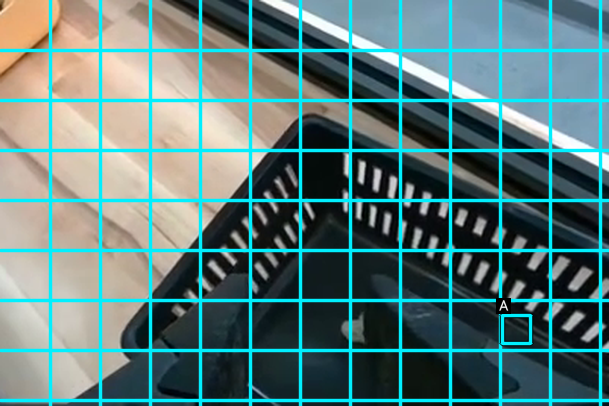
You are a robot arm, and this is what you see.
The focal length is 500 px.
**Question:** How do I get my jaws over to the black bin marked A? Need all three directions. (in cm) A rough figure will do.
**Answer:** It's 8 cm right, 5 cm down and 7 cm forward.

